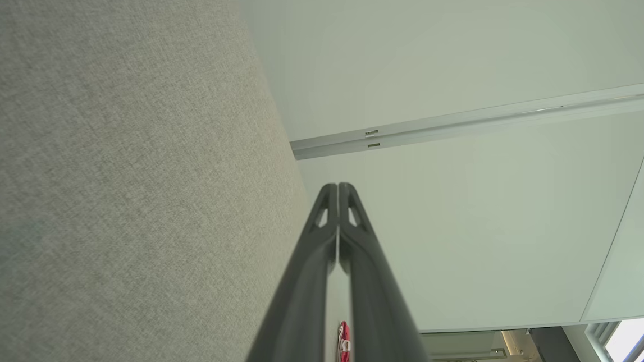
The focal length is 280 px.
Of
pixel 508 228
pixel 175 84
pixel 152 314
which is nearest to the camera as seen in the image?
pixel 152 314

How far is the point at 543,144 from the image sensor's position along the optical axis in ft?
2.078

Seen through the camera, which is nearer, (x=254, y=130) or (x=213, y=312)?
(x=213, y=312)

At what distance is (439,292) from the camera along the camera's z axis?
96.3 centimetres

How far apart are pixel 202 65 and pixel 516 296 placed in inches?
46.07

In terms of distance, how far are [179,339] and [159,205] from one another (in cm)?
8.5

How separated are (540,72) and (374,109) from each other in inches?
13.67

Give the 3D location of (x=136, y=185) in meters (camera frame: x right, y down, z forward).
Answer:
(-0.104, 0.003, 0.154)

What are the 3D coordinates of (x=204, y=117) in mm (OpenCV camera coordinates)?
(-93, -50, 220)

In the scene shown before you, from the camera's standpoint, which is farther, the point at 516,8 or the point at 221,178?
the point at 516,8

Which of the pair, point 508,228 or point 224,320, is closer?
point 224,320

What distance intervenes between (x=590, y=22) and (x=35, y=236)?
78.4cm

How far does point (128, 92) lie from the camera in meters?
0.156

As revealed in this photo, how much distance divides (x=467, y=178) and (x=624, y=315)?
0.955 meters

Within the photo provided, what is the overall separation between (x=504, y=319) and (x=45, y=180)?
1317mm

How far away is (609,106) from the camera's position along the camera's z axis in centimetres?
55.6

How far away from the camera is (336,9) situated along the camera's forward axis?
0.537 m

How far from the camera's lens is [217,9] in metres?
0.263

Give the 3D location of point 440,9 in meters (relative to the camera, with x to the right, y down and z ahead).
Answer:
(0.224, -0.324, 0.501)

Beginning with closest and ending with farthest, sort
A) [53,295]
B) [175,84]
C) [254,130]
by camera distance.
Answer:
[53,295], [175,84], [254,130]

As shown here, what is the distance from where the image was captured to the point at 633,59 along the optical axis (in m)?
0.496

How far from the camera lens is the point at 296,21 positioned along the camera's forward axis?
577 mm

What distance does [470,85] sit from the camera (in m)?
0.573
